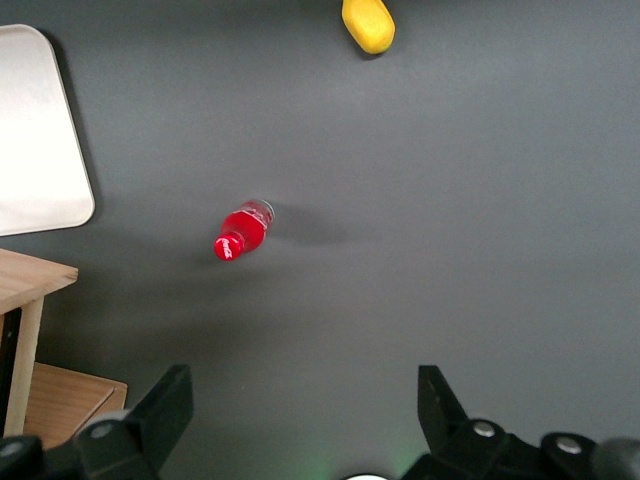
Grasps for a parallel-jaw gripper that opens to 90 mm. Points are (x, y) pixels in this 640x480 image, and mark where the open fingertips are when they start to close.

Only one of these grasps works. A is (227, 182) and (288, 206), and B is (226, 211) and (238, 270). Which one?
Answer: B

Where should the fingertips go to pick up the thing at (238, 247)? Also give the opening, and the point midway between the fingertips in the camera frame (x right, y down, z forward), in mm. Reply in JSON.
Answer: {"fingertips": [[217, 222], [257, 254]], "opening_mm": 54, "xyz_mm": [-94, -2, 416]}

